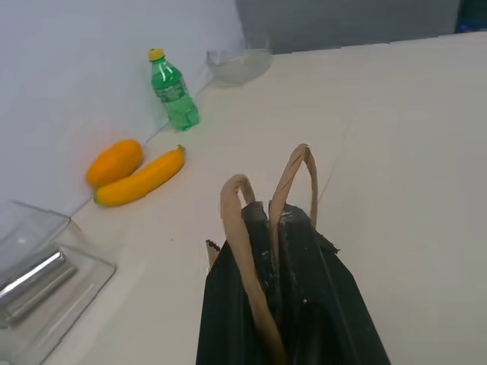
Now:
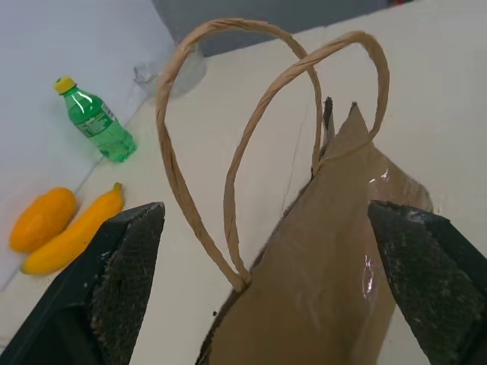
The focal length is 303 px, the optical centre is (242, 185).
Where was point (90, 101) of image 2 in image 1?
[171, 72]
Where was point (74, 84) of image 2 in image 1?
[163, 55]
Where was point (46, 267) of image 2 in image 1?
[113, 200]
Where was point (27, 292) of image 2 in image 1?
[93, 217]
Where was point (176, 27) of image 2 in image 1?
[250, 23]
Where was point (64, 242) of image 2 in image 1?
[132, 182]
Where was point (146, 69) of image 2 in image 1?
[217, 56]
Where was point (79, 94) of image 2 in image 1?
[164, 64]
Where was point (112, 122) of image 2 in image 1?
[185, 93]
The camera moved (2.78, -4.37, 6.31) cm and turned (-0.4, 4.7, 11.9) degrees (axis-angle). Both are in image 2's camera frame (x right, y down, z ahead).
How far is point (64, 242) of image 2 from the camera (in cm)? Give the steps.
Match in image 1: (132, 182)
Lens distortion: small
With the camera's turn undone = (132, 182) rotated by (0.4, -4.7, -11.9) degrees = (105, 206)
Shift in x = 105 - 64 = 41 px
Pixels from centre = 105 - 242 = -137 px
Depth = (focal length · move right - pixels from centre · move ahead) / shift = (303 · 2.78 - (-137) · 6.31) / 41 = (842.34 - (-864.47)) / 41 = 1706.81 / 41 = 41.6 cm
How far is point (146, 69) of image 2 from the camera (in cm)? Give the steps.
Match in image 1: (217, 56)
Lens distortion: small
With the camera's turn undone = (217, 56) rotated by (0.4, -4.7, -11.9) degrees = (165, 62)
Shift in x = 165 - 146 = 19 px
Pixels from centre = 165 - 242 = -77 px
Depth = (focal length · move right - pixels from centre · move ahead) / shift = (303 · 2.78 - (-77) · 6.31) / 19 = (842.34 - (-485.87)) / 19 = 1328.21 / 19 = 69.9 cm
